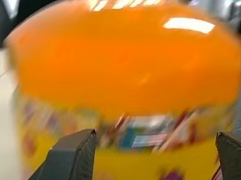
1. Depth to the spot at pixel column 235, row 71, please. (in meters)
Roughly 0.132 meters from the viewpoint.
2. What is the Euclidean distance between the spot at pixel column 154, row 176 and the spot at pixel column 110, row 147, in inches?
Roughly 0.9 inches in a straight line.
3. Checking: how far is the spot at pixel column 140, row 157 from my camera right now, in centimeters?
12.5 centimeters, roughly.
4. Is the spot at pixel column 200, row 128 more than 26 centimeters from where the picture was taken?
No
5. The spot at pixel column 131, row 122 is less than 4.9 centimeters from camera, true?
No
